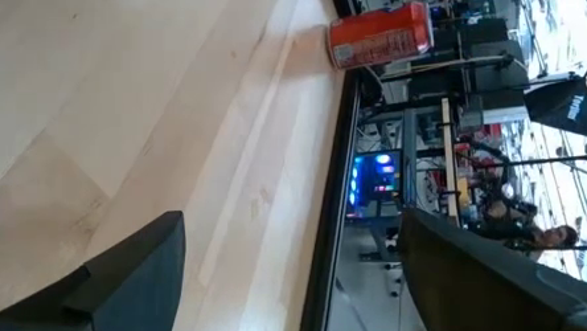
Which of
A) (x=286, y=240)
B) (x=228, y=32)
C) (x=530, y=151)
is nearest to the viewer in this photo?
(x=228, y=32)

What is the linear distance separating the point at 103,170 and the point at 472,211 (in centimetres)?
336.2

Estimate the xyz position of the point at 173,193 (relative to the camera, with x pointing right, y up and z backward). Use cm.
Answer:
(-7.1, -1.7, -25.1)

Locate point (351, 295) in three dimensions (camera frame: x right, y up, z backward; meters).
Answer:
(0.402, -0.931, -3.179)

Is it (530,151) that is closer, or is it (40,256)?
(40,256)

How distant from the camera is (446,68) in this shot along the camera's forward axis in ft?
11.377

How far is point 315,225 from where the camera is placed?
1.525 ft

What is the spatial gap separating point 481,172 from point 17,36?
352.9 cm

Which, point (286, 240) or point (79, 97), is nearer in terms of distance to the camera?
point (79, 97)

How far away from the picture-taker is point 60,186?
178 millimetres

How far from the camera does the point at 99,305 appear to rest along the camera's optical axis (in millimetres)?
60

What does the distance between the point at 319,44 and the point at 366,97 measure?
5.92 inches

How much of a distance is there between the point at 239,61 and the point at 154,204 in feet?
0.513

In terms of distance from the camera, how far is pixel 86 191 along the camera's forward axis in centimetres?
19.1

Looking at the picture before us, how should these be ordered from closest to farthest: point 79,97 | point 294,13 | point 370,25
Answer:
point 79,97, point 294,13, point 370,25

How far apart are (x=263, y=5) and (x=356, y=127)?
23.5 centimetres

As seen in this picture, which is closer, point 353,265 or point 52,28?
point 52,28

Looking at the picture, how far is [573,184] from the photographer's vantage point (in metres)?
3.573

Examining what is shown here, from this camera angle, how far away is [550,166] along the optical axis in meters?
3.615

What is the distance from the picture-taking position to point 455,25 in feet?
13.211

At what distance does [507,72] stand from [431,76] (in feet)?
1.663

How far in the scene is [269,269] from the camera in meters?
0.359

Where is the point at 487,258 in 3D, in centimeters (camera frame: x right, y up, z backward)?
(3.4, -1.6, -8.1)
